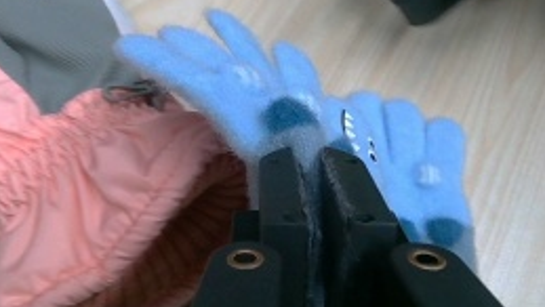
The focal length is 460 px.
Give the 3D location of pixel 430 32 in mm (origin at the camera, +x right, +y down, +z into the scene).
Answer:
(89, -68, 257)

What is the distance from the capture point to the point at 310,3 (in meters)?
0.258

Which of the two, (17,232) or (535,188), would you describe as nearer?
(17,232)

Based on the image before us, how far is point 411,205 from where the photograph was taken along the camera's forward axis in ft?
0.621

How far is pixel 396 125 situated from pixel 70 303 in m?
0.155

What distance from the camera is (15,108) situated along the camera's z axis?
0.154 metres

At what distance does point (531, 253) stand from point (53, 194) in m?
0.191

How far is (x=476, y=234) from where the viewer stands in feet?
0.652

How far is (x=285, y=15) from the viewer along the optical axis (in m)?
0.251

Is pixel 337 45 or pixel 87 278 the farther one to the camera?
pixel 337 45

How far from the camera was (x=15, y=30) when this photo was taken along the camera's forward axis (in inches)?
6.96

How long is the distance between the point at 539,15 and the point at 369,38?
11.4 cm

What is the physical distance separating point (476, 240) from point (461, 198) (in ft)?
0.067

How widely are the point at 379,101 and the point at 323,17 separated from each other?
0.062 m

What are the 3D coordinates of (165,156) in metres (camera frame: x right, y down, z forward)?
(-0.032, 0.001, 0.136)

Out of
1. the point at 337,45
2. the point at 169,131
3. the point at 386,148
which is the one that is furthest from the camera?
the point at 337,45

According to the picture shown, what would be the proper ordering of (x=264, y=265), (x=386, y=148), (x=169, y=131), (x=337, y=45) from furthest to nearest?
(x=337, y=45) → (x=386, y=148) → (x=169, y=131) → (x=264, y=265)

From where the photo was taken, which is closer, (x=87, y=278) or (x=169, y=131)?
(x=87, y=278)

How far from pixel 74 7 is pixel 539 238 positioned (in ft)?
0.749

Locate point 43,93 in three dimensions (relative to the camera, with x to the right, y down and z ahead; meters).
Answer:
(-0.082, -0.021, 0.162)

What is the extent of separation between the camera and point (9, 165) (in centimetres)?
14.4

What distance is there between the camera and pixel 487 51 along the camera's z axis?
25.5cm

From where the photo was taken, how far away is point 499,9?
0.900 feet
